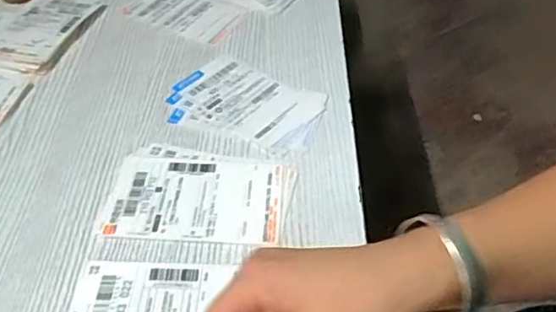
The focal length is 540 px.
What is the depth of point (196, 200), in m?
0.417
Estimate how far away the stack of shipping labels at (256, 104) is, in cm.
50.4
